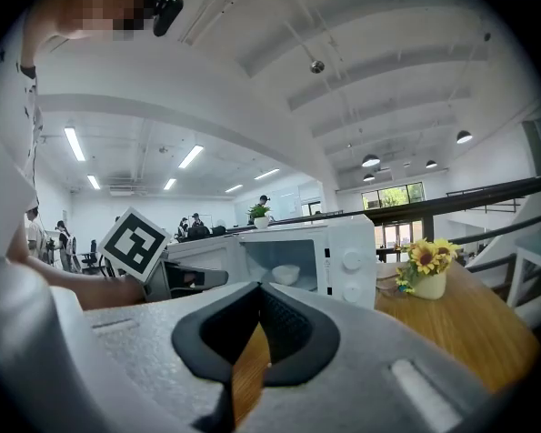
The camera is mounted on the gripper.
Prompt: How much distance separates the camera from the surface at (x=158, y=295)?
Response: 0.12 m

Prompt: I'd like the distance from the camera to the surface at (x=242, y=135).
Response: 1.61 m

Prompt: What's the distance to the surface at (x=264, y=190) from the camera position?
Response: 5.74 m

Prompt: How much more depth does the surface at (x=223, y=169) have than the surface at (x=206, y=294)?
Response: 4.73 m

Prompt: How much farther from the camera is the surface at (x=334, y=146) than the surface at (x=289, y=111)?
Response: 1.52 m

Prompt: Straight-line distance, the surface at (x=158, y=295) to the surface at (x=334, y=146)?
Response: 5.43 m

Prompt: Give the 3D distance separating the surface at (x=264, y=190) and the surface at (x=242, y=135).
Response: 4.13 m

